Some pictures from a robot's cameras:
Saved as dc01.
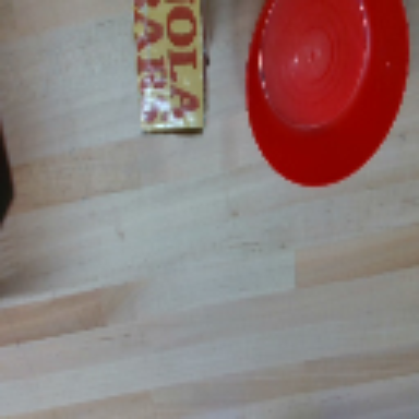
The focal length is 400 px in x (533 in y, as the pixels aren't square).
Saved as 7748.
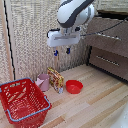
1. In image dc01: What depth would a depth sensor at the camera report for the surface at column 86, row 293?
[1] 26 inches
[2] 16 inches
2
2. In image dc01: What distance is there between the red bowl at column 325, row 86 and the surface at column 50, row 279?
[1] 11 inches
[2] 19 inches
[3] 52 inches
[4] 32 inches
1
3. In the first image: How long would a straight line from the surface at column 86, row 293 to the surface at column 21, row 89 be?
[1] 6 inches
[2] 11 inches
1
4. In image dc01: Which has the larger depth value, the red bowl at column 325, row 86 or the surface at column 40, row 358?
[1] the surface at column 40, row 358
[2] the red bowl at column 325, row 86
1
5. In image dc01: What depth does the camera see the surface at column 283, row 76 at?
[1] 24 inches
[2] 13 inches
2
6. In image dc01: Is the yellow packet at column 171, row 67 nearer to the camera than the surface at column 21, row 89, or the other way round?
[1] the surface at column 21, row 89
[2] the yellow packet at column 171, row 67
2
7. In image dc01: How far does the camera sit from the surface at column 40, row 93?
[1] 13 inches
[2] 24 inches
1
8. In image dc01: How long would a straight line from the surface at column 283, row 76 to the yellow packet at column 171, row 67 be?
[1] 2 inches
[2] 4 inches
2
